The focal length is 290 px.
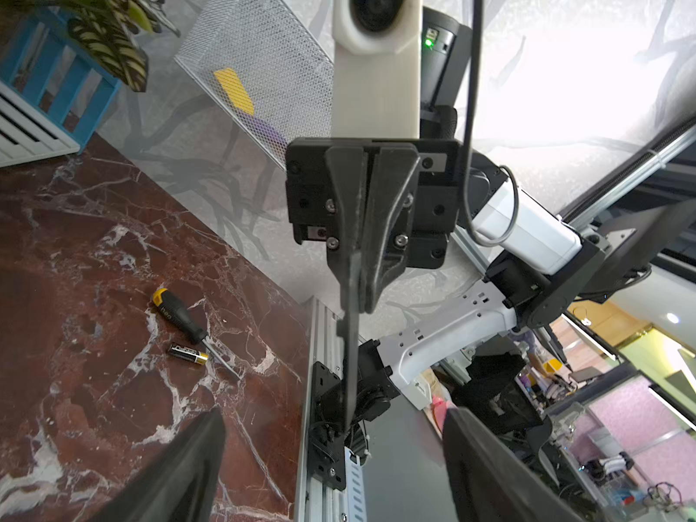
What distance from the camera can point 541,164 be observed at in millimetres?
680

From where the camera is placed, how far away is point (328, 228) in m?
0.176

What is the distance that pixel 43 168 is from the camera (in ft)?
1.253

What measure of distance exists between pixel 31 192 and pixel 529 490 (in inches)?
21.19

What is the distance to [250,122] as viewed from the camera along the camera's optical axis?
50.9cm

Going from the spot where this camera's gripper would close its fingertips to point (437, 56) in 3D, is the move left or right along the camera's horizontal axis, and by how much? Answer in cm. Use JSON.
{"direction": "right", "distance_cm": 6.5}

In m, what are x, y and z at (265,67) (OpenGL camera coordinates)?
(-0.158, 0.345, -0.546)

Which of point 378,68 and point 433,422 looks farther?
point 433,422

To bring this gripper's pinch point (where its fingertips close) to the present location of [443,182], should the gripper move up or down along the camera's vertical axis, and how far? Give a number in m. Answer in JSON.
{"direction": "up", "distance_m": 0.092}

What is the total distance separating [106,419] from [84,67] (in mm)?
450

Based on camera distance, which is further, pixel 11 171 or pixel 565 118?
pixel 565 118

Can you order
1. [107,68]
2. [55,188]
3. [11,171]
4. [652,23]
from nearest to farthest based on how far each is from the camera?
[107,68] → [11,171] → [55,188] → [652,23]

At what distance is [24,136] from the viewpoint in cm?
37.0

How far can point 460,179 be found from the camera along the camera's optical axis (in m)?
0.168

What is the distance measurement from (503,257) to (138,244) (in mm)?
553

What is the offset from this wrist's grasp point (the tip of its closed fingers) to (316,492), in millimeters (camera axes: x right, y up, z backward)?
(-39, -244, -301)

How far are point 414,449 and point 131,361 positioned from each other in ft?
1.979

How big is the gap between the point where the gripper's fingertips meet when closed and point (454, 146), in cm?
14.2

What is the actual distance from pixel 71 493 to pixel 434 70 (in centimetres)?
40.6

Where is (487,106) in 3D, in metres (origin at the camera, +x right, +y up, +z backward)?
(0.285, 0.299, -0.619)

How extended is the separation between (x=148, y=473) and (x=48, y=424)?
0.278 m

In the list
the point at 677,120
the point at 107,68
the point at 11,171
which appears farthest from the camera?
the point at 677,120

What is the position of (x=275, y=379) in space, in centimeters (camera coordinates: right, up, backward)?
(-12.1, -18.1, -47.5)

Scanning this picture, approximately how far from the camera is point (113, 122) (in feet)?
1.886

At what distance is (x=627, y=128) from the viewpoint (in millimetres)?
663

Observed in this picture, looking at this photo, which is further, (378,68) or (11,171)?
(11,171)

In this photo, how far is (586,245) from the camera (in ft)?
1.221
